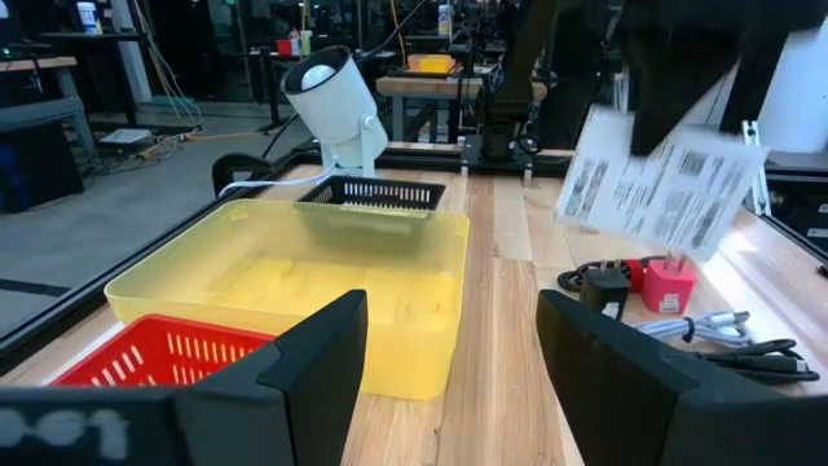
Q1. Rotate the picture 90 degrees anticlockwise: which edge, top or bottom, is the pink charger now closer to?
A1. top

Q2. If the black adapter were nudged toward the picture's centre line, which way would it travel, left or right?
A2. left

